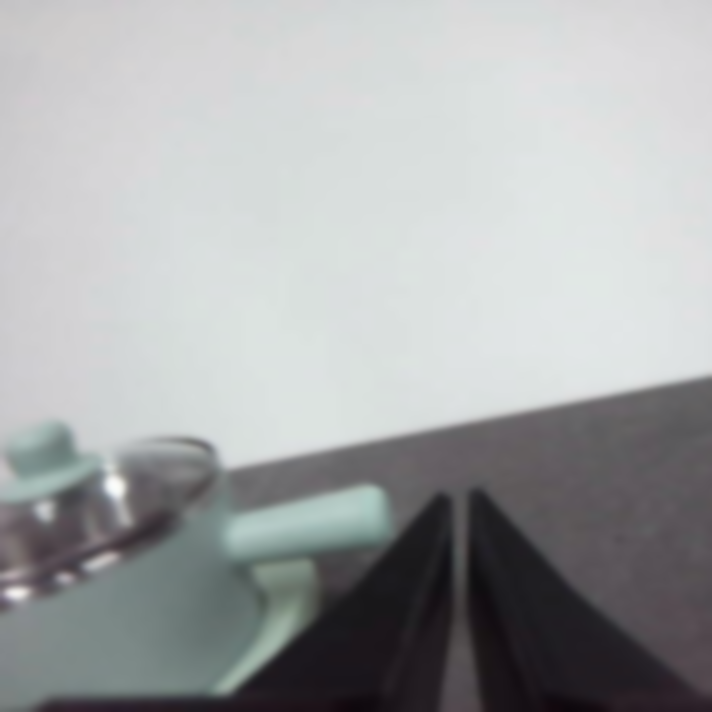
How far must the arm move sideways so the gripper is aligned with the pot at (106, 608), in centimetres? Left: 15.1 centimetres.
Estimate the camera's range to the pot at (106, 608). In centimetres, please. 28.9 centimetres.
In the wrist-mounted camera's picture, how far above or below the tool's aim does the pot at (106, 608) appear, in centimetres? Down: 13.5 centimetres.
